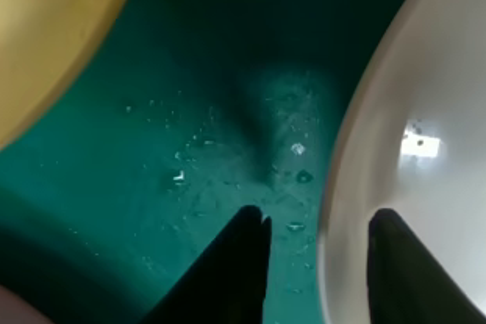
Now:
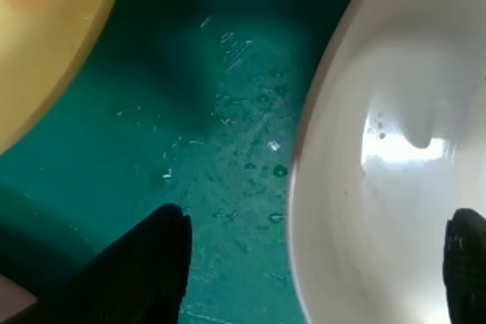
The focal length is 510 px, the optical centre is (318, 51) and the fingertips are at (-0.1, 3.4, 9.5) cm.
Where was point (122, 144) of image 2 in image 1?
[131, 143]
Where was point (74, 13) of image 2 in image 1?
out of view
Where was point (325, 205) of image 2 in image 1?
[355, 217]
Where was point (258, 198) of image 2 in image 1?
[278, 205]
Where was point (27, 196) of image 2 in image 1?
[26, 197]
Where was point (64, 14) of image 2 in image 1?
out of view
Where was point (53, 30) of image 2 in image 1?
[60, 14]
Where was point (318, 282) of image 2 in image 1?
[341, 300]
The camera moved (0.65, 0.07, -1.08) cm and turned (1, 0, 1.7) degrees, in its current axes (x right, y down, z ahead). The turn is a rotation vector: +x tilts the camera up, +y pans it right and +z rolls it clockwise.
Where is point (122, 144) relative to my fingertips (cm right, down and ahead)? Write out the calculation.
In image 1: (131, 143)
Lens distortion: small
Corrected for the turn = (131, 143) rotated by (-1, 0, -1.7) degrees = (133, 158)
Disparity in y = 158 - 144 = 14 px
Pixels from centre = 158 - 51 = 107 px
Depth = (focal length * move down - pixels from centre * move ahead) / disparity = (510 * 0.07 - 107 * (-1.08)) / 14 = (35.7 - (-115.56)) / 14 = 151.26 / 14 = 10.8 cm
Right of the camera = (x - centre x) * depth / focal length = (122 - 318) * 10.8 / 510 = -4.2 cm
Down from the camera = (y - centre y) * depth / focal length = (144 - 51) * 10.8 / 510 = 2.0 cm
Offset = (right, down, depth) - fingertips = (-4.2, 2.0, 10.8) - (-0.1, 3.4, 9.5) = (-4.1, -1.4, 1.3) cm
Would the fingertips close on that exact spot? no
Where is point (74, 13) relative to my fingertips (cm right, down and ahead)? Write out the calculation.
In image 1: out of view, so can't triangulate
Depth by eye: about 8.7 cm
Right of the camera = (x - centre x) * depth / focal length = (74 - 318) * 8.7 / 510 = -4.2 cm
Down from the camera = (y - centre y) * depth / focal length = (13 - 51) * 8.7 / 510 = -0.6 cm
Offset = (right, down, depth) - fingertips = (-4.2, -0.6, 8.7) - (-0.1, 3.4, 9.5) = (-4.1, -4.0, -0.8) cm
Would the fingertips close on that exact spot? no
